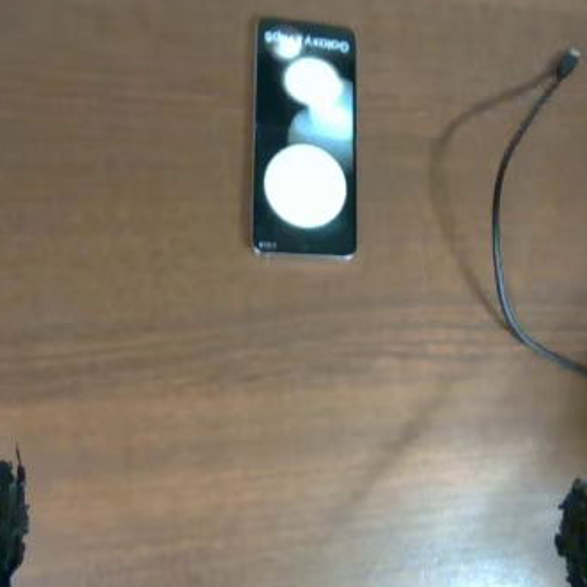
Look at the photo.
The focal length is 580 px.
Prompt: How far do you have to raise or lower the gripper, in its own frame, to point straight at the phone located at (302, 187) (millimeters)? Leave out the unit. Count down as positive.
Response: 29

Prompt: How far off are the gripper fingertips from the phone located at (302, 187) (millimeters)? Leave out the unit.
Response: 314

